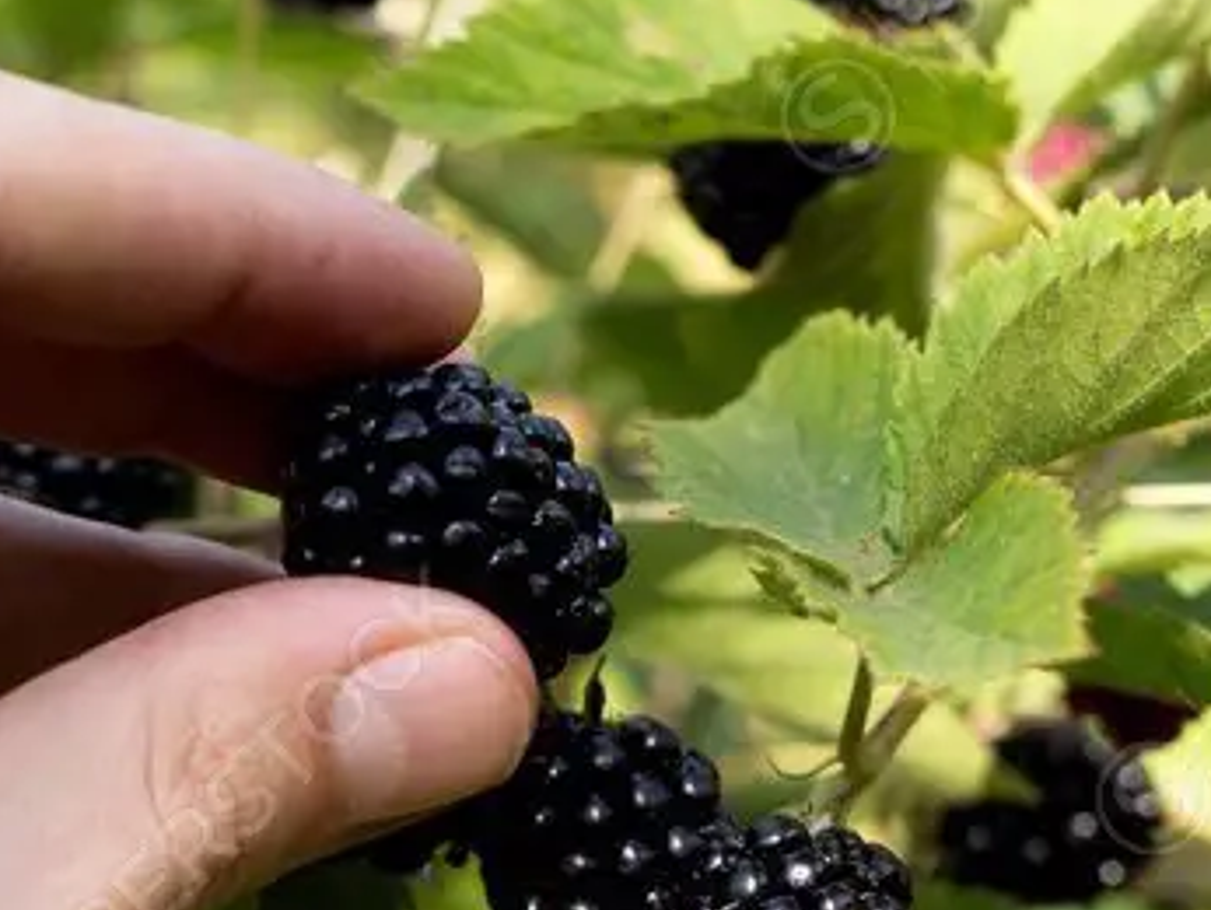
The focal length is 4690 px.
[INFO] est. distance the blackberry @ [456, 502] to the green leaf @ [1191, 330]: 2 in
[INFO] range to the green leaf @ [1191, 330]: 12 in
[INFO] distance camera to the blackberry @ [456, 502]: 13 in
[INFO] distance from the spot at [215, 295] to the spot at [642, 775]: 2 in
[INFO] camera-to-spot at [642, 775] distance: 13 in
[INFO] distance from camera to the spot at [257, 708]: 13 in
